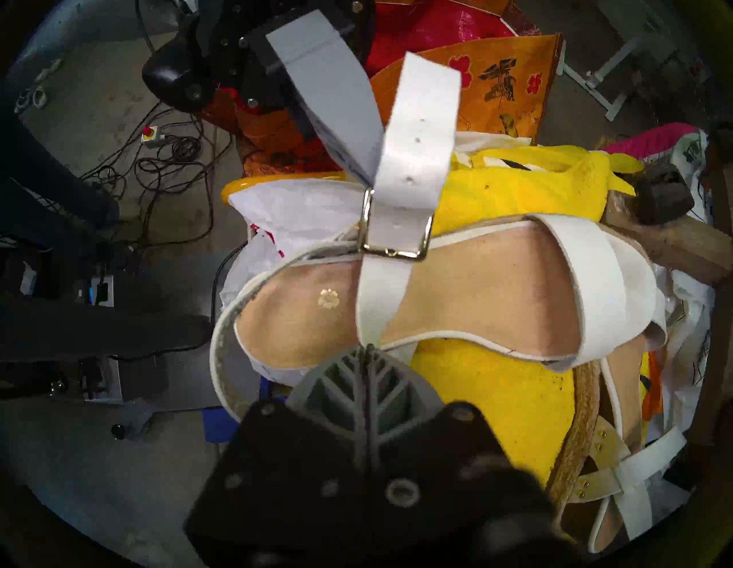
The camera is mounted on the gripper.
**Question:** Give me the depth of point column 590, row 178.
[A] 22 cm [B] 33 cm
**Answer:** A

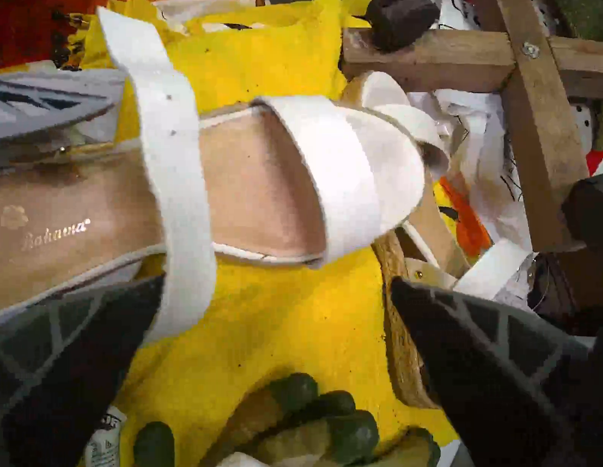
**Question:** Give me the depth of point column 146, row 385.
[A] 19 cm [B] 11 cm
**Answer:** A

